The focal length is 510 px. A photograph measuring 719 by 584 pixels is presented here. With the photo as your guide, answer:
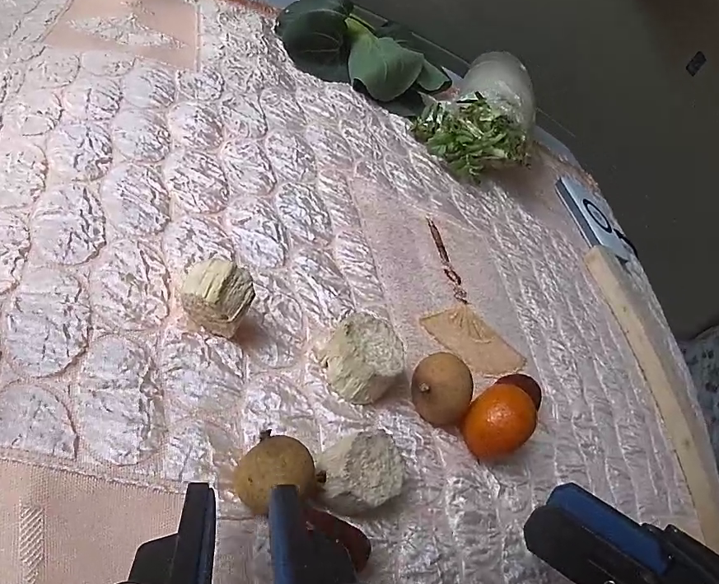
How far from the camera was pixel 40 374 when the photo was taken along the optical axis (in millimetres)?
130

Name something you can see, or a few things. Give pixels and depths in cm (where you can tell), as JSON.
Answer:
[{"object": "brown longan", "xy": [274, 474]}, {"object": "red date", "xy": [343, 534]}, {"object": "pale chunk", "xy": [363, 472], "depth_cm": 15.4}]

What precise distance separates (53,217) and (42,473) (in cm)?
10.1

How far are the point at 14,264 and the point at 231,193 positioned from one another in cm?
10.7

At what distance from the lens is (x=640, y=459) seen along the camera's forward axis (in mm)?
294

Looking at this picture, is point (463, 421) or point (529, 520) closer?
point (529, 520)

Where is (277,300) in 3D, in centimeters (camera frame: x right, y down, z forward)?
(-3.3, 0.3, 20.0)

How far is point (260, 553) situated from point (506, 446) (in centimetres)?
10.9

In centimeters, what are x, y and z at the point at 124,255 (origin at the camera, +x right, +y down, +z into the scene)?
(-8.6, -1.6, 17.4)

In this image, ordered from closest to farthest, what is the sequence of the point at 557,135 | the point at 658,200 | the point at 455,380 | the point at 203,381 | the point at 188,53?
the point at 203,381 < the point at 455,380 < the point at 188,53 < the point at 557,135 < the point at 658,200

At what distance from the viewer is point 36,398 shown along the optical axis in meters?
0.125

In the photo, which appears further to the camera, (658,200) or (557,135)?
(658,200)

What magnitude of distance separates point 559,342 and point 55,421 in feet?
0.936

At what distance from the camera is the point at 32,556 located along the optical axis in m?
0.098

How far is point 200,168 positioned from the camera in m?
0.228

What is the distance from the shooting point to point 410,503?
17.7cm

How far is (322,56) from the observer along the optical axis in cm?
37.5

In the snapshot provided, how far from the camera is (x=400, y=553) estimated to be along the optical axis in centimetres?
16.2
